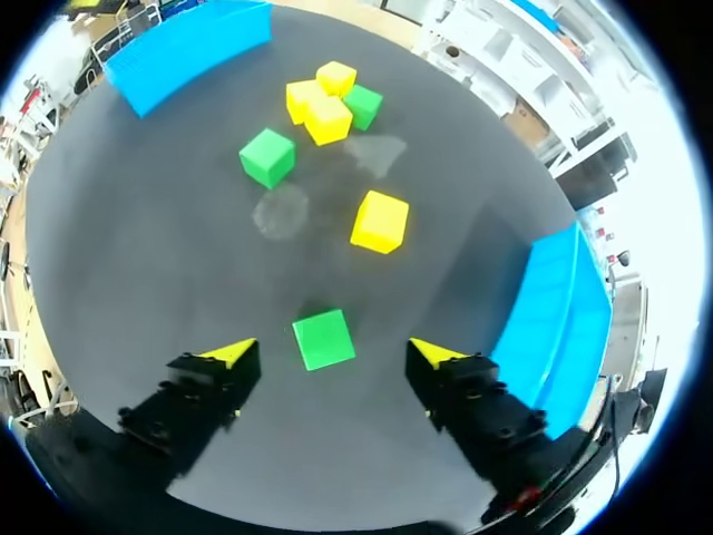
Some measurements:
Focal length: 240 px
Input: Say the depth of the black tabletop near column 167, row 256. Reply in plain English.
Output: 149 millimeters or so.
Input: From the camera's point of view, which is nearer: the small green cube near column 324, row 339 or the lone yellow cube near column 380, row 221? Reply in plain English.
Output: That would be the small green cube.
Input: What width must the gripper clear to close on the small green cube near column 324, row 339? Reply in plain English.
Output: It's about 29 millimeters across.
